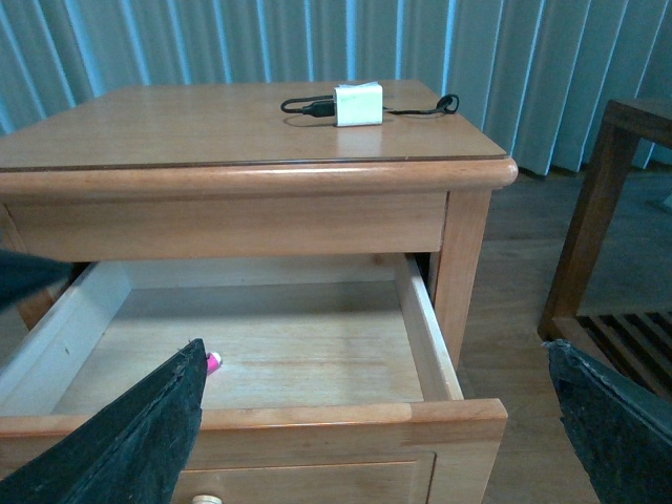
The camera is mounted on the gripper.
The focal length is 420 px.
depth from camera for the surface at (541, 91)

143.9 cm.

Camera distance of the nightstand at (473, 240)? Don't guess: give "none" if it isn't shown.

38.2 cm.

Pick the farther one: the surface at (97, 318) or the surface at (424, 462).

The surface at (97, 318).

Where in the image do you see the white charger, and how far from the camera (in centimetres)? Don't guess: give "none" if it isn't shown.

(357, 104), 42.2 cm

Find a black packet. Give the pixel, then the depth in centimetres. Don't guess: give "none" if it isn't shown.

none

